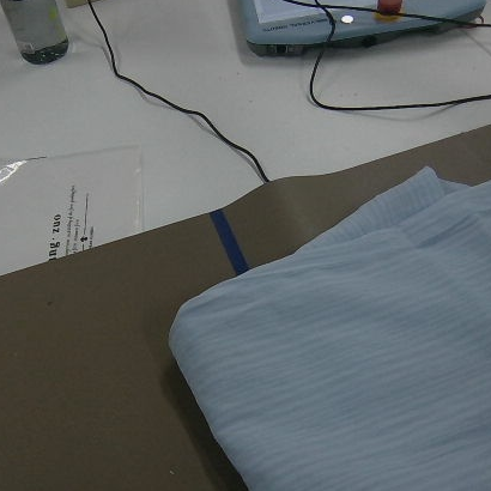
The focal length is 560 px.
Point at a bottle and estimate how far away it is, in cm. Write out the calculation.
Position in the image: (35, 22)
Edge pixels: (13, 32), (59, 17)
Span in the image = √((59 − 13)² + (32 − 17)²) = 48 px
Real span ≈ 6.5 cm
Distance from the camera = focal length × real span ÷ span in the image = 560 × 6.5 ÷ 48 = 75.8 cm
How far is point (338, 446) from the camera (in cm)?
28.9
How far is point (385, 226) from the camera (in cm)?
38.1
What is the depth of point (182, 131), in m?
0.65
